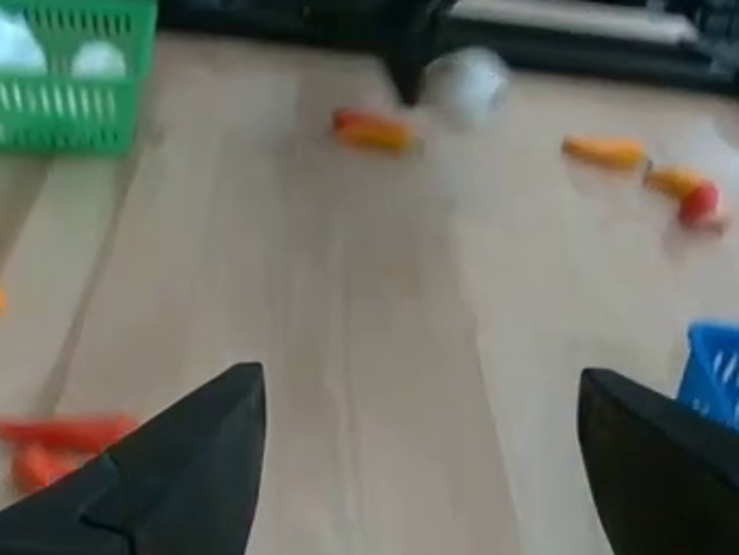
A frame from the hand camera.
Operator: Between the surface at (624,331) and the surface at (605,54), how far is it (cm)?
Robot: 33.1
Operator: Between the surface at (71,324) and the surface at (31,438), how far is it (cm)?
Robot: 6.5
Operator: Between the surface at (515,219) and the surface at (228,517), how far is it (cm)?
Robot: 36.9
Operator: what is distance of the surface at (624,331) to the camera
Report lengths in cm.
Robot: 37.1
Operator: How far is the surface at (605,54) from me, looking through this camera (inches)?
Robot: 23.8
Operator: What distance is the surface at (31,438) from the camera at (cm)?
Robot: 26.5
